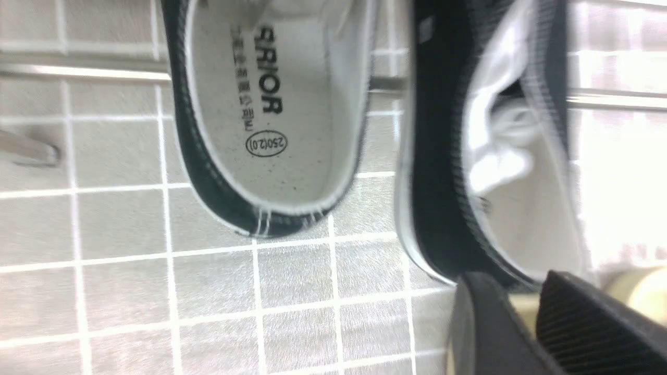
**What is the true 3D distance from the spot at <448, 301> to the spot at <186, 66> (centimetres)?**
23.8

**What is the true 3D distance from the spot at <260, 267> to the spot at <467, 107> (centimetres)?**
17.0

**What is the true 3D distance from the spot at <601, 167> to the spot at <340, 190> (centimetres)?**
28.0

